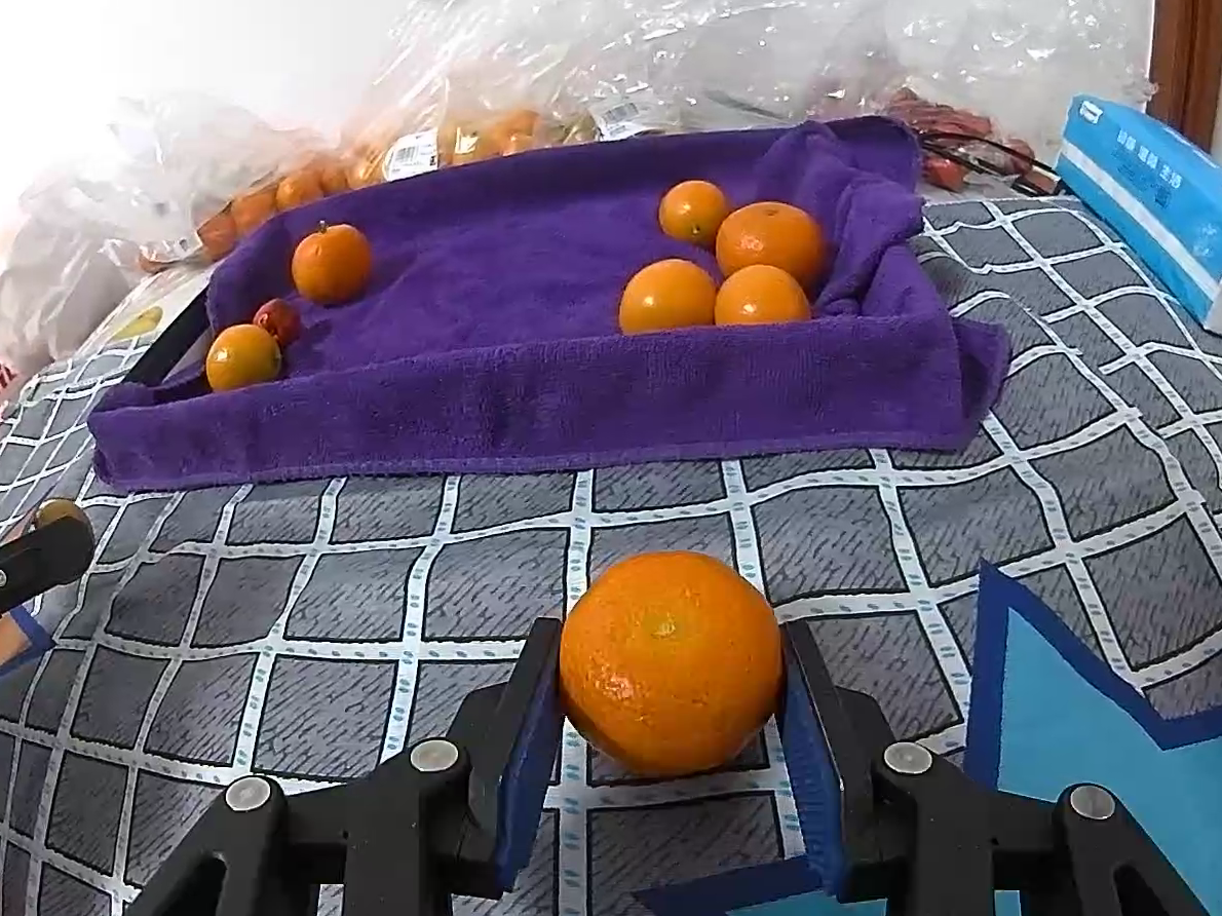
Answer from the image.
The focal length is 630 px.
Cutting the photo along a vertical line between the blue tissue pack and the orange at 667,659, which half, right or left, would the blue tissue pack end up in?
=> right
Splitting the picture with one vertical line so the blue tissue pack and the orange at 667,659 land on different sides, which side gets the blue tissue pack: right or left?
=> right
